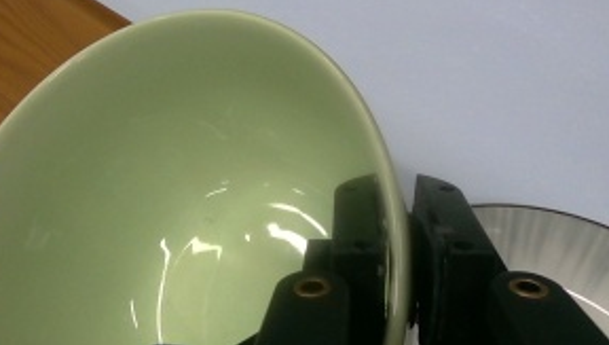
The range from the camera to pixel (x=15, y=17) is 33.7 cm.
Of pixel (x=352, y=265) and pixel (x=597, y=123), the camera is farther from pixel (x=597, y=123).
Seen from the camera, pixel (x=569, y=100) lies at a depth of 22.5 cm.
